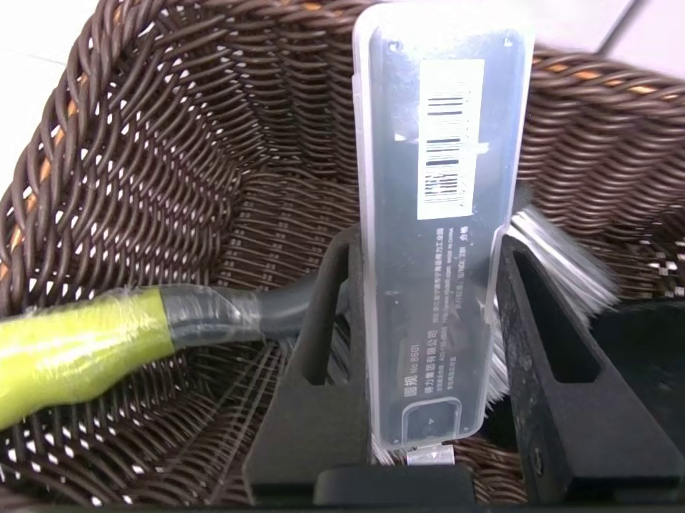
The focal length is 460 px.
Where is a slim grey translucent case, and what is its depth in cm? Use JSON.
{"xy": [442, 52], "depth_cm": 11.8}
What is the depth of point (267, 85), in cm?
20.5
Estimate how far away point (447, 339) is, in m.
0.161
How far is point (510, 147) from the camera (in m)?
0.134
